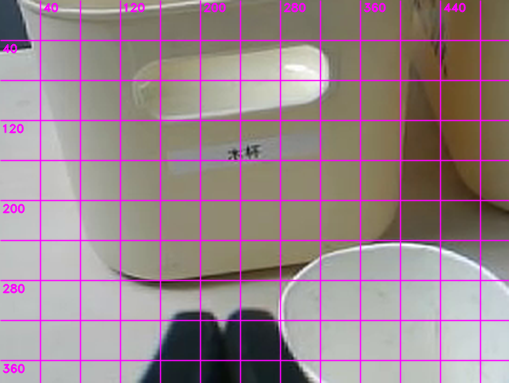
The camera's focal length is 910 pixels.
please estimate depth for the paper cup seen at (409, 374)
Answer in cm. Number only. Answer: 33.2
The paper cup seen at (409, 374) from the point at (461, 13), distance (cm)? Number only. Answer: 19.2
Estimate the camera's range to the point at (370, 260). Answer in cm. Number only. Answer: 32.4
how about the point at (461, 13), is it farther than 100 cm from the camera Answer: no
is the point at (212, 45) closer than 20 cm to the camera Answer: no
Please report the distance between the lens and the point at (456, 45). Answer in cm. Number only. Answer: 46.0
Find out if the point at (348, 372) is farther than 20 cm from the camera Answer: yes
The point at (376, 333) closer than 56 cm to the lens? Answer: yes
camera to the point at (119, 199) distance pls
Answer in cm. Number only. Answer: 43.0
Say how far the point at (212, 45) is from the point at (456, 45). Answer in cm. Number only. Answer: 14.3
